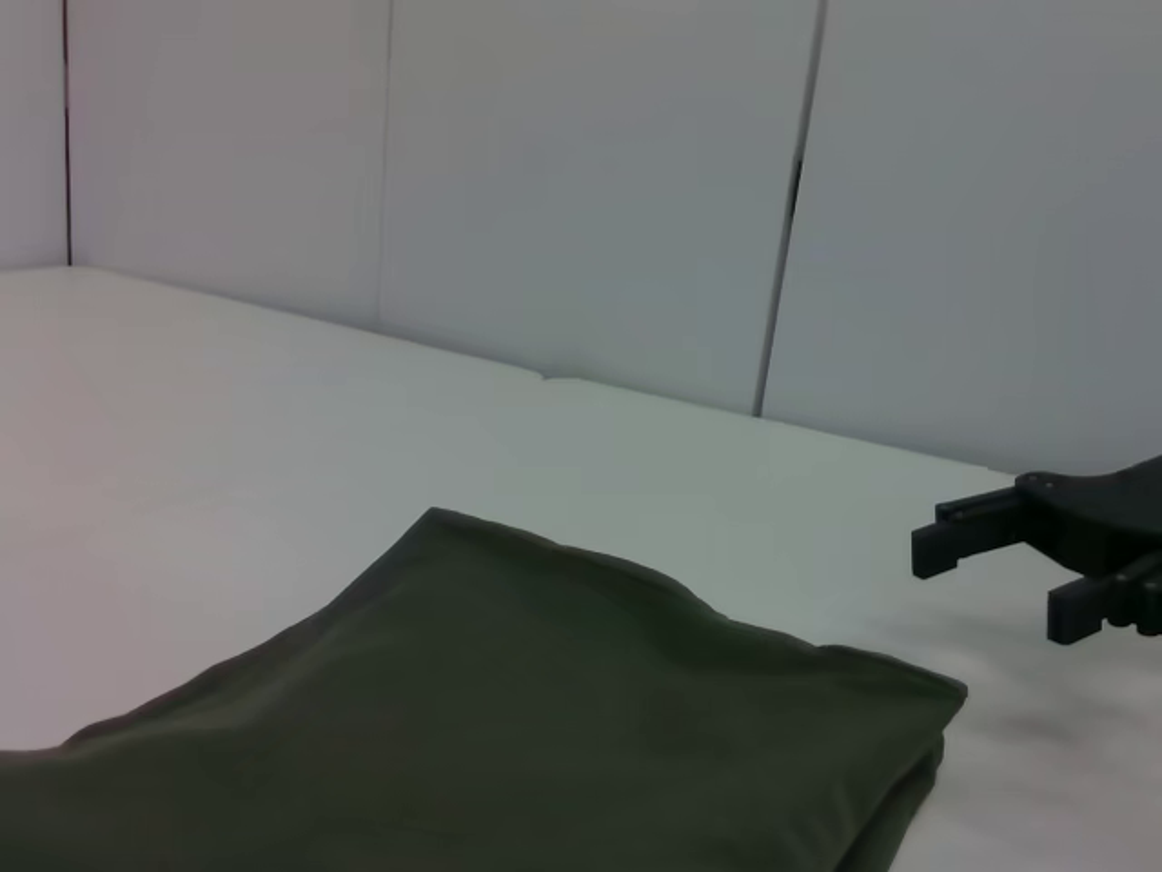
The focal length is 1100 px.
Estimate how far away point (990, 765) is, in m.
0.400
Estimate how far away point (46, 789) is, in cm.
33.5
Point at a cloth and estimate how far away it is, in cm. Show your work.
Position in the image: (511, 700)
Endpoints: (175, 691), (963, 691)
Span in pixels = 963 - 175 = 788 px
Physical span ~ 30.0 cm
Depth = focal length * physical span / span in pixels = 1100 * 30.0 / 788 = 41.9 cm
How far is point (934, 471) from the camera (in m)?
0.750
